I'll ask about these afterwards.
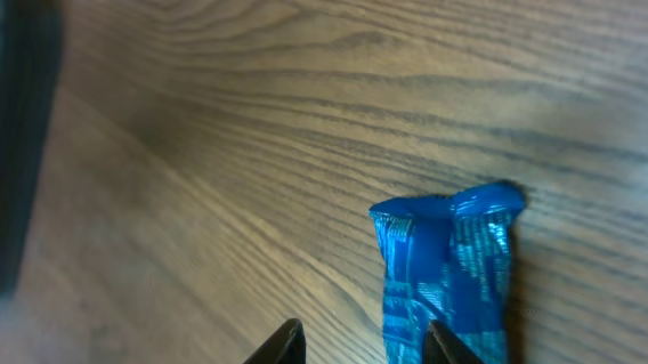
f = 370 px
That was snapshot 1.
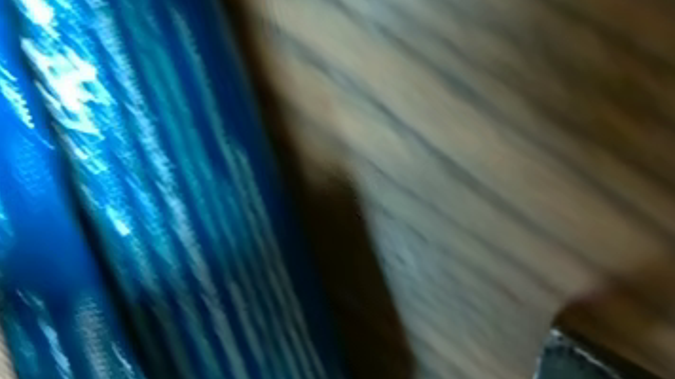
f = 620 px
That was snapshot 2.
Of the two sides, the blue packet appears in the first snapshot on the right.
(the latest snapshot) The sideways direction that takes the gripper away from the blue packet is right.
